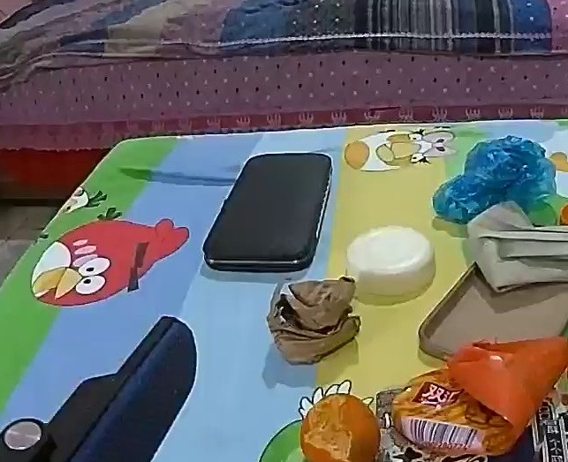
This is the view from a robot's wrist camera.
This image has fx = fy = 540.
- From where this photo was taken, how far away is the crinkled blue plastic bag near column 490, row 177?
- The camera depth at the crinkled blue plastic bag near column 490, row 177 is 37.9 centimetres.
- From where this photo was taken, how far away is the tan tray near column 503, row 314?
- The camera depth at the tan tray near column 503, row 314 is 30.5 centimetres.
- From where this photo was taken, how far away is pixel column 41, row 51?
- The camera depth at pixel column 41, row 51 is 134.3 centimetres.
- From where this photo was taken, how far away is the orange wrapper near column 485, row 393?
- The camera depth at the orange wrapper near column 485, row 393 is 21.1 centimetres.
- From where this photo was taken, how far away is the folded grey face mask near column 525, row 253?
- The camera depth at the folded grey face mask near column 525, row 253 is 32.2 centimetres.
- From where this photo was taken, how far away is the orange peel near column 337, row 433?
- The camera depth at the orange peel near column 337, row 433 is 23.0 centimetres.
